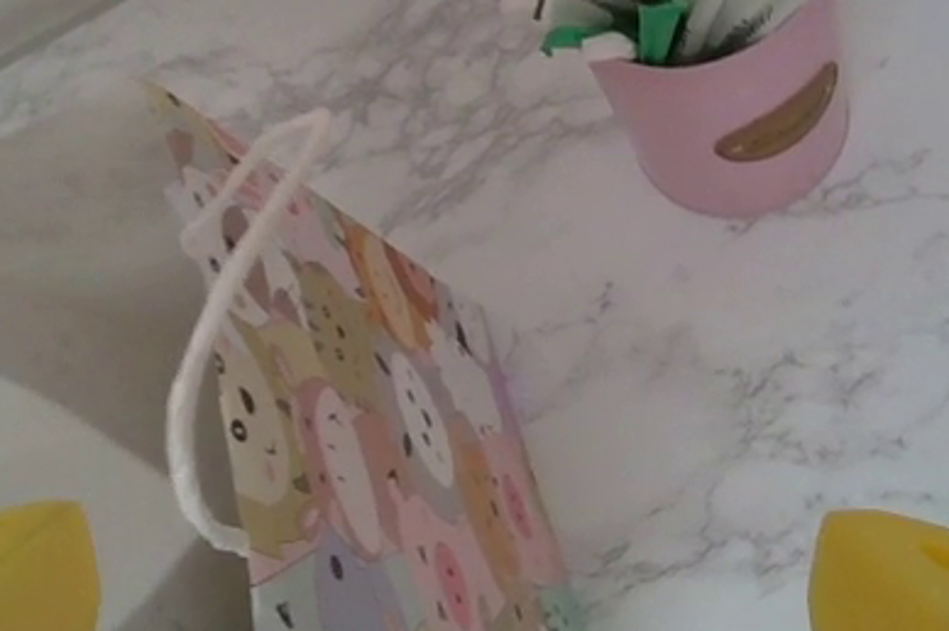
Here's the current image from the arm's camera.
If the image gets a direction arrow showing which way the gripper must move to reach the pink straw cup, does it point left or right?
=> Right
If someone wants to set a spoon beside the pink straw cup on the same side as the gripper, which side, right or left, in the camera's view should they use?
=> Left
